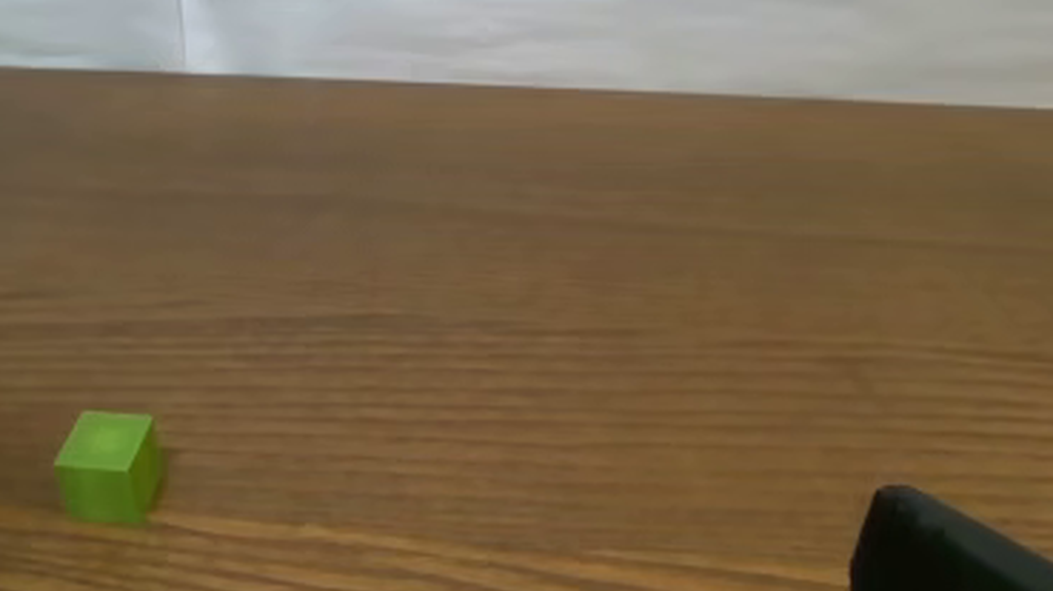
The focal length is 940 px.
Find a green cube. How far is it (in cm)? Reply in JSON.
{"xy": [107, 463], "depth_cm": 30.4}
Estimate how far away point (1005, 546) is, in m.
0.083
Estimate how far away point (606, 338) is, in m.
0.404
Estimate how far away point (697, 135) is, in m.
0.570
